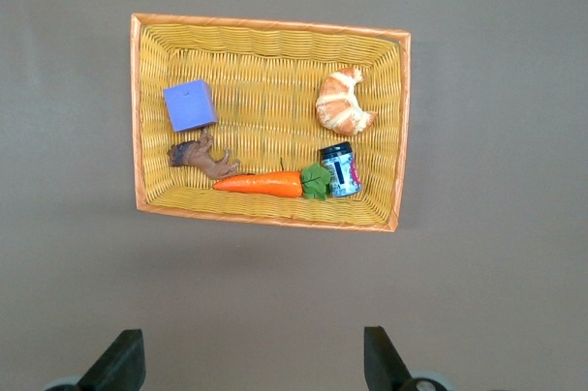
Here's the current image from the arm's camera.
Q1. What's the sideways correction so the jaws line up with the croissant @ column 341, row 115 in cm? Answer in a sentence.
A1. Measured sideways from the fingers, the position of the croissant @ column 341, row 115 is 10.5 cm right.

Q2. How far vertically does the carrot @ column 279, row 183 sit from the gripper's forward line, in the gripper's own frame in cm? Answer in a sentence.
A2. In the gripper frame, the vertical correction needed to align with the carrot @ column 279, row 183 is 3.1 cm up.

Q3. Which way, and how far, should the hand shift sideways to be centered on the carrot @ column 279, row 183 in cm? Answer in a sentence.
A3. The arm's lateral step to align the jaws with the carrot @ column 279, row 183 is 1.4 cm right.

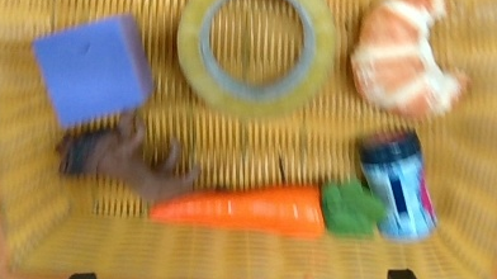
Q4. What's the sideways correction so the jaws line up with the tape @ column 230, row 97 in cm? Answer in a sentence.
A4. Measured sideways from the fingers, the position of the tape @ column 230, row 97 is 2.2 cm left.

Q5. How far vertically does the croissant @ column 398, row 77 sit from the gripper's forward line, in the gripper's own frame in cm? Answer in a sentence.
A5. In the gripper frame, the vertical correction needed to align with the croissant @ column 398, row 77 is 5.2 cm up.

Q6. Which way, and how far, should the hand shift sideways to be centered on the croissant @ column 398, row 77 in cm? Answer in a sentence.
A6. The arm's lateral step to align the jaws with the croissant @ column 398, row 77 is 10.2 cm right.

